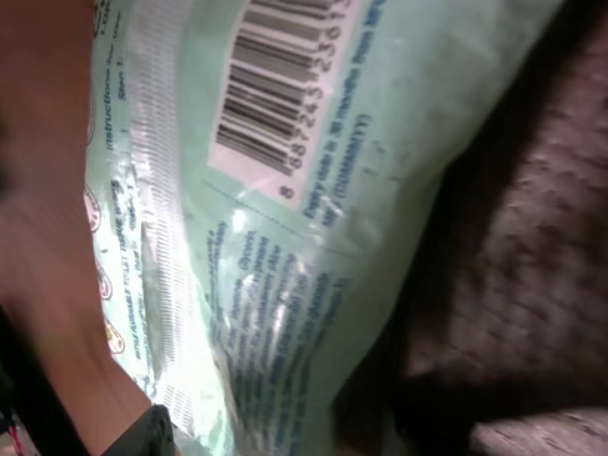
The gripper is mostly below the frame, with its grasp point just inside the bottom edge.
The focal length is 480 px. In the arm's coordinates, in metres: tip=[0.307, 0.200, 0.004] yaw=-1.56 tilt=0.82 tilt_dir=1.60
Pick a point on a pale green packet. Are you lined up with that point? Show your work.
Pale green packet: pixel (289, 111)
Where the gripper would land, going straight down: (265, 440)
Gap right in the picture ≈ 0.006 m
Gap up in the picture ≈ 0.063 m
Picture right, in the arm's axes = (cos(yaw), sin(yaw)) = (cos(-1.56), sin(-1.56)) = (0.011, -1.000)
Picture up, in the arm's axes = (-sin(yaw), cos(yaw)) = (1.000, 0.011)
Move = gap right · picture right + gap up · picture up = 0.006 · (0.011, -1.000) + 0.063 · (1.000, 0.011) = (0.063, -0.005) m
Goal = tip + move = (0.307, 0.200) + (0.063, -0.005) = (0.370, 0.195) m
Length of the move = √(0.063² + (-0.005)²) = 0.063 m
Lined up (within 0.02 m)? 0.063 ≥ 0.02, so no
